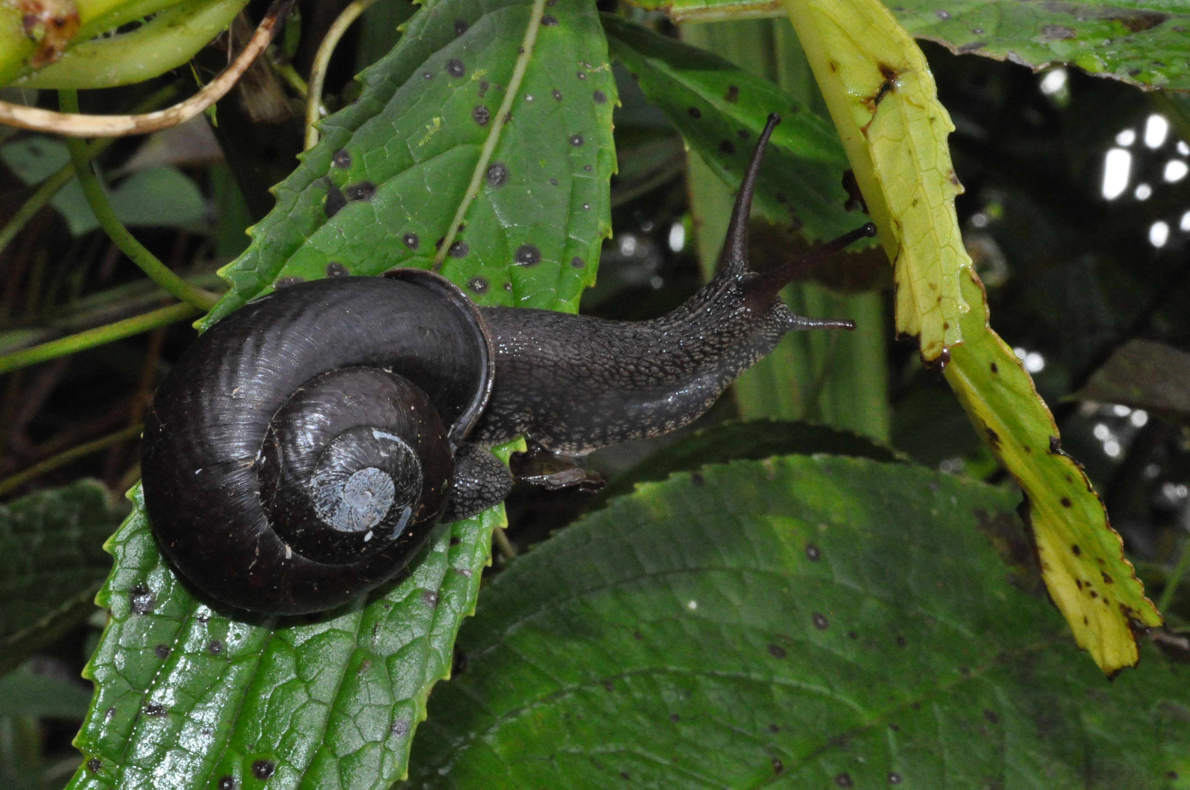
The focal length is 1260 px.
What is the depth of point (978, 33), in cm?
14.2
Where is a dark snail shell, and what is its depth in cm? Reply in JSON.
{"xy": [313, 439], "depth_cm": 13.5}
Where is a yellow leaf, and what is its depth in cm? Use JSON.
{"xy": [1052, 495], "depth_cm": 12.7}
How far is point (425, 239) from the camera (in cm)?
14.1
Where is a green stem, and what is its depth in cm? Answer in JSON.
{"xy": [118, 226], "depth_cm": 14.1}
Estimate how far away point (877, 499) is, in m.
0.174
